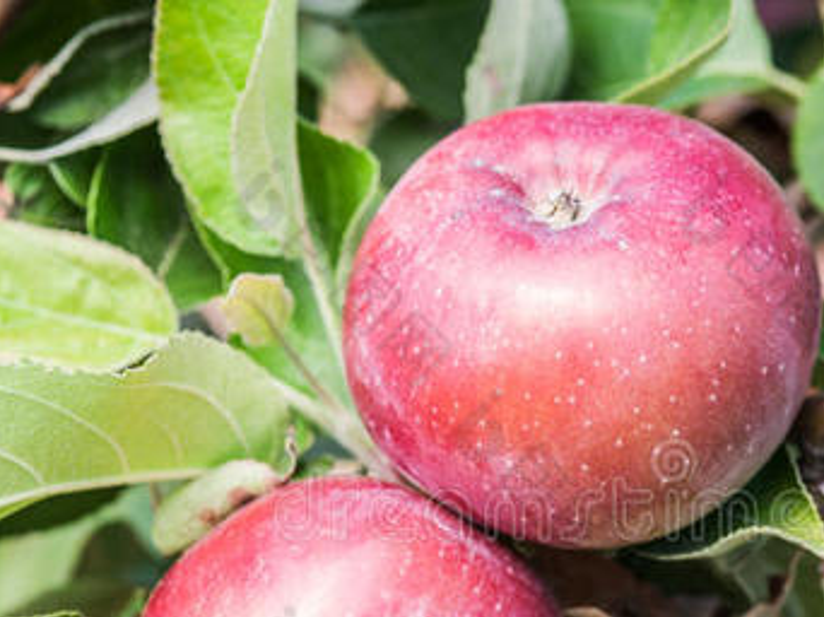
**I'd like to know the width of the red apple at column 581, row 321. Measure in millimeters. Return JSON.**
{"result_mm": 72}

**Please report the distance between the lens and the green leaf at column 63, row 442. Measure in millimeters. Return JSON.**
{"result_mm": 392}

